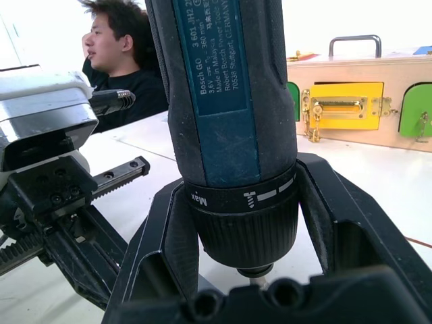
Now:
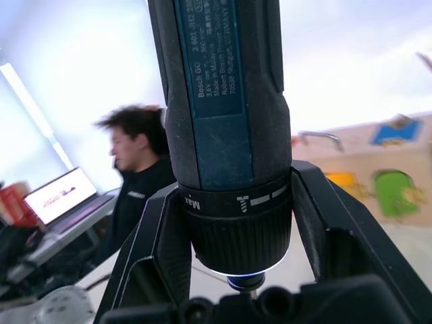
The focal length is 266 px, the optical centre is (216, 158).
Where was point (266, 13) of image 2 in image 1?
on the gripper
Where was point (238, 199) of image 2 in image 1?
moved
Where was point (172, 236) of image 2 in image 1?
on the gripper
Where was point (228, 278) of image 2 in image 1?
on the gripper
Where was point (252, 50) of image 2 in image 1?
on the gripper
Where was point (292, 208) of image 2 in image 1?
on the gripper
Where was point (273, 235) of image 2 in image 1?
on the gripper
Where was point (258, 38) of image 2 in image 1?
on the gripper
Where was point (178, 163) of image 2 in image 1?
on the gripper
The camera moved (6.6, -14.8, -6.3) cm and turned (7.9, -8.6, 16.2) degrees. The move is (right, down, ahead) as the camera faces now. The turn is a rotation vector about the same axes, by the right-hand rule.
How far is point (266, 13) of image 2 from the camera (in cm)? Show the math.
In image 1: it moves with the camera, so can't triangulate
Depth: about 6.4 cm
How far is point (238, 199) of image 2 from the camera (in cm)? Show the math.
In image 1: it moved, so can't triangulate
Depth: about 7.2 cm
